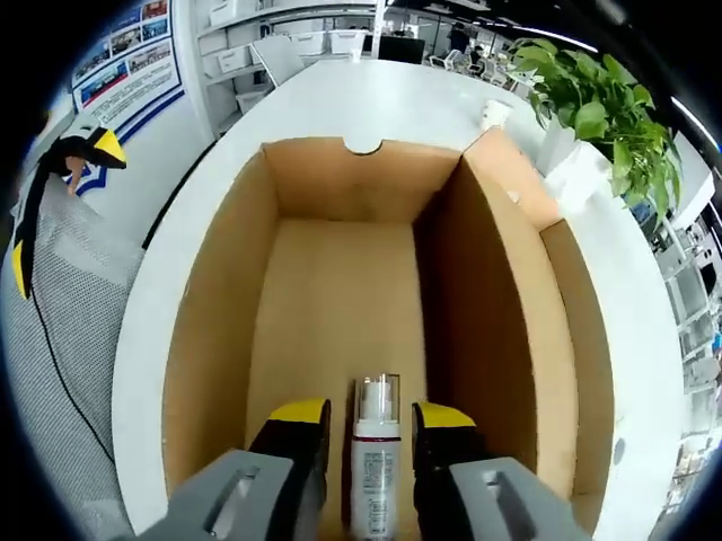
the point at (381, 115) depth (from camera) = 36 cm
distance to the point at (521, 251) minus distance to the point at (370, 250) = -8 cm
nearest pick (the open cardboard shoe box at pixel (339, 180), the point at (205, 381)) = the point at (205, 381)
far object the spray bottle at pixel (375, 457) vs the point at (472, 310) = the point at (472, 310)
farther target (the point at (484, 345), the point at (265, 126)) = the point at (265, 126)
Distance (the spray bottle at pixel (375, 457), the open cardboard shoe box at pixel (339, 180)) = 20 cm
